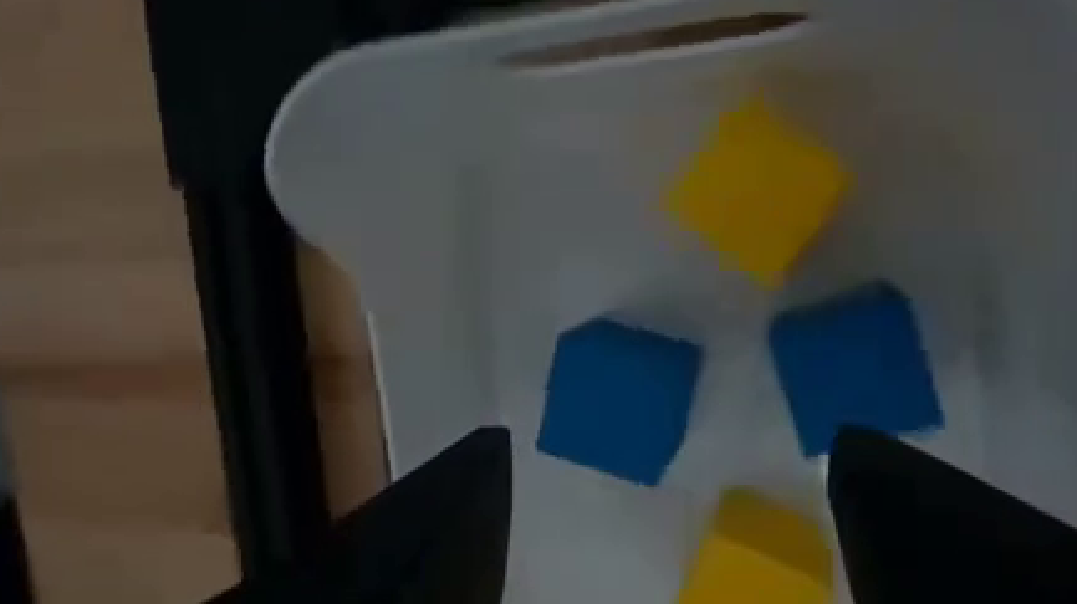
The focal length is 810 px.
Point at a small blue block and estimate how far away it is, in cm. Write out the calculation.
Location: (625, 371)
Endpoints: (549, 382), (686, 418)
Size in the image = √((686 - 549)² + (418 - 382)²) = 142 px
Physical size ≈ 3.4 cm
Distance from the camera = focal length · physical size / size in the image = 810 · 3.4 / 142 = 19.4 cm
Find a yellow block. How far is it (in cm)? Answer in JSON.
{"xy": [757, 590], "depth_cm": 18.6}
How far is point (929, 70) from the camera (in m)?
0.186
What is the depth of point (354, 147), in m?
0.165
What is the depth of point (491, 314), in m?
0.231
